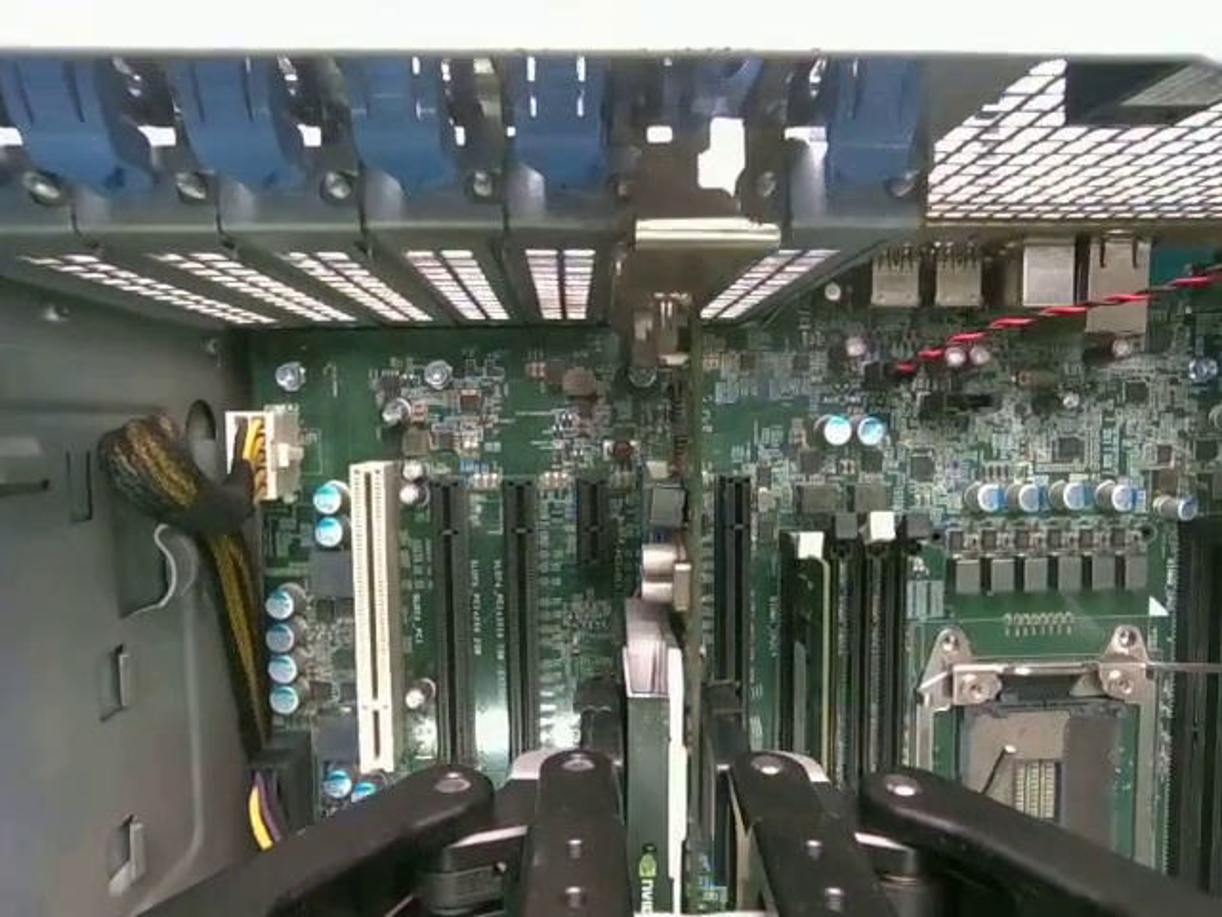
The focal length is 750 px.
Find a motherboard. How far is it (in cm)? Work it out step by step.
Position in the image: (930, 553)
Endpoints: (261, 537), (1177, 577)
Span in the image = sqrt((1177 - 261)^2 + (577 - 537)^2) = 917 px
Actual span ≈ 27.5 cm
Depth = focal length * actual span / span in the image = 750 * 27.5 / 917 = 22.5 cm
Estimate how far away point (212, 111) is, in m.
0.090
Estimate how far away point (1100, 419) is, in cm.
22.4
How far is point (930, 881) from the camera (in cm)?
9.2
